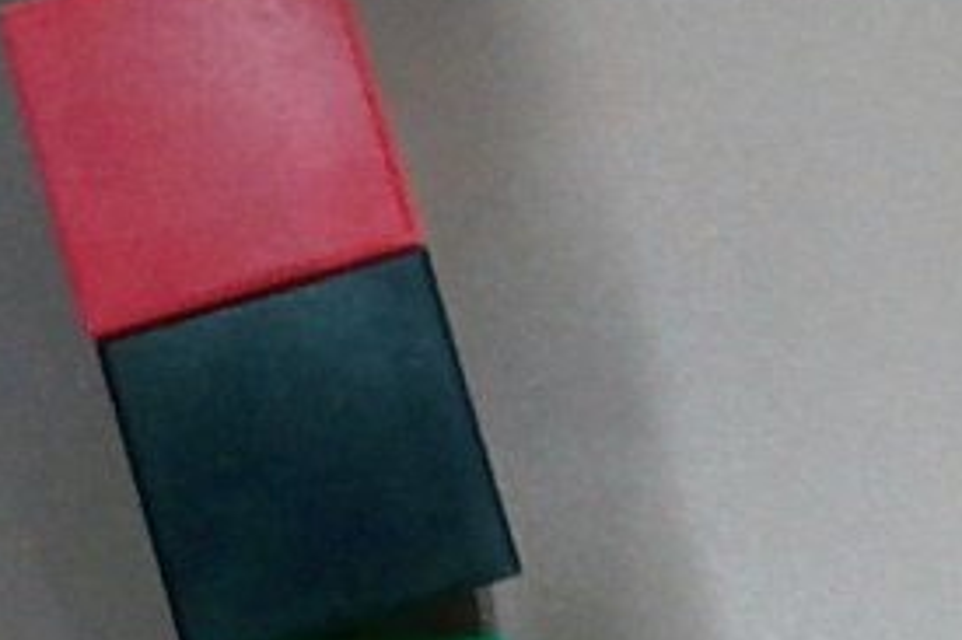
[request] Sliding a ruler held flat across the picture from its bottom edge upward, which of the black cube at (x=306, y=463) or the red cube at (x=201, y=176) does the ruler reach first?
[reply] the black cube
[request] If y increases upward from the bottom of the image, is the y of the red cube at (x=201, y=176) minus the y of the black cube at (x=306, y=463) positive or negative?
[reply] positive
